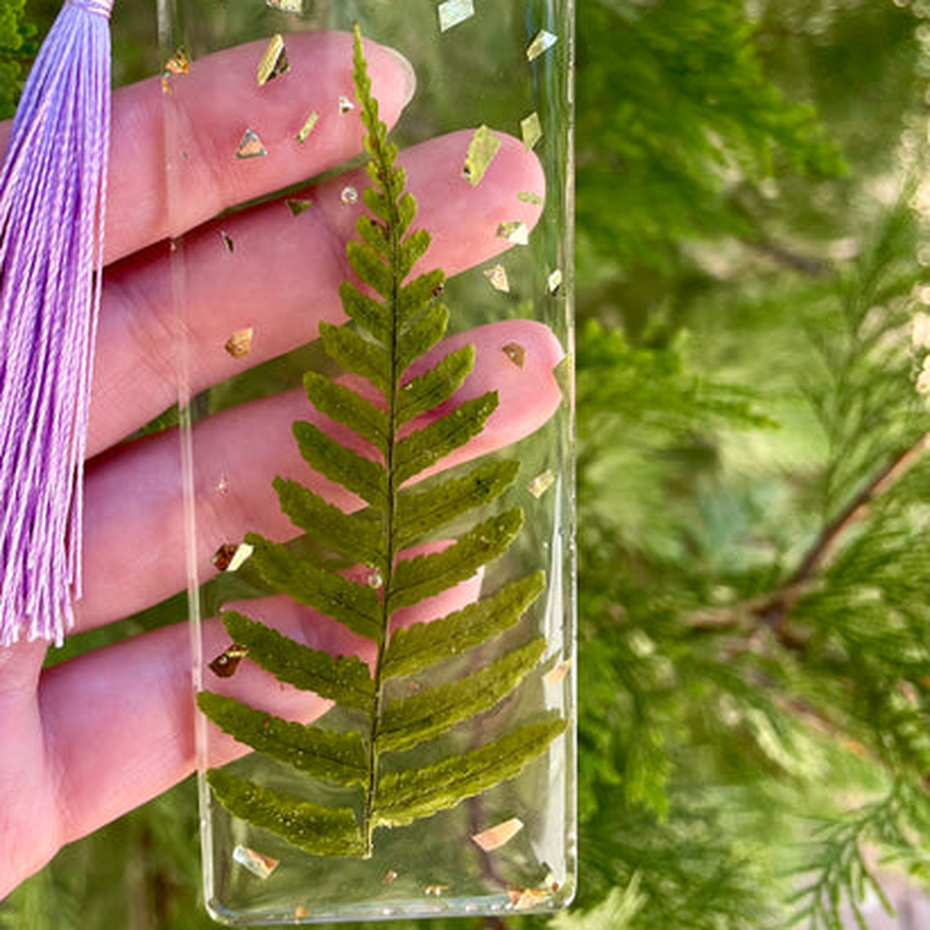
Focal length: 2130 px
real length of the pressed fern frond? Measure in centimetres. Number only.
8.5
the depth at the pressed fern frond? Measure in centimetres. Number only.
22.0
